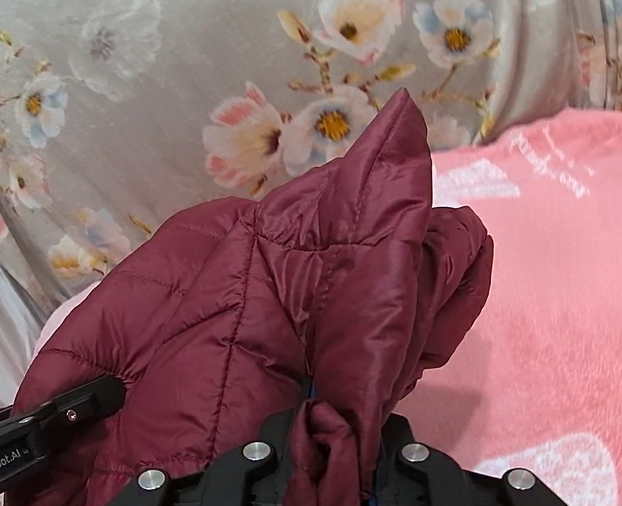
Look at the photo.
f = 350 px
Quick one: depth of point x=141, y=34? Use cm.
47.7 cm, roughly.
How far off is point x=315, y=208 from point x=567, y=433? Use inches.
Just about 9.5 in.
